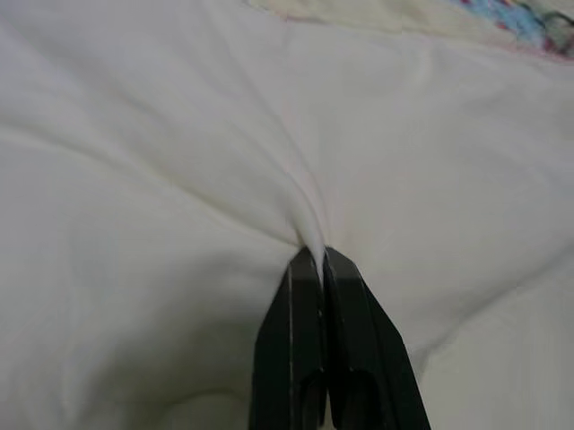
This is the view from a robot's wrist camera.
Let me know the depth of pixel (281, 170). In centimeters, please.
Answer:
11.3 centimeters
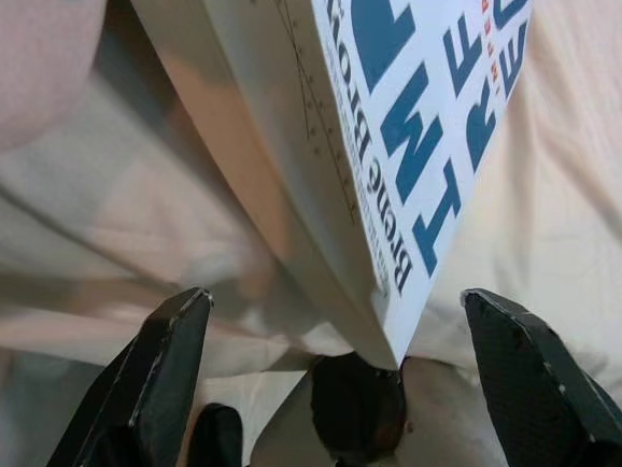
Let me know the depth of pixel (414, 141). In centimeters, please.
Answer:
12.8 centimeters
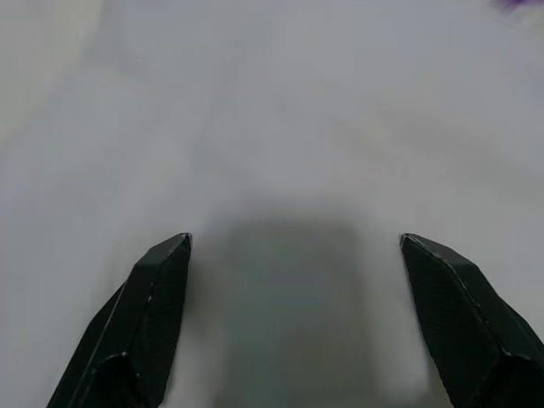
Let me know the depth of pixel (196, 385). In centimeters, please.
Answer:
9.0 centimeters
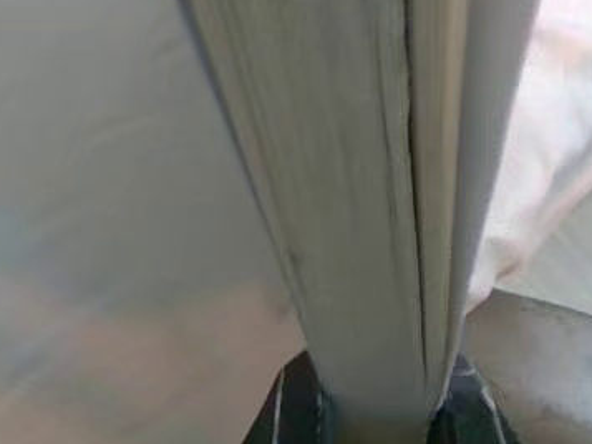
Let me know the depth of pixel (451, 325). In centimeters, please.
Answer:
6.9 centimeters
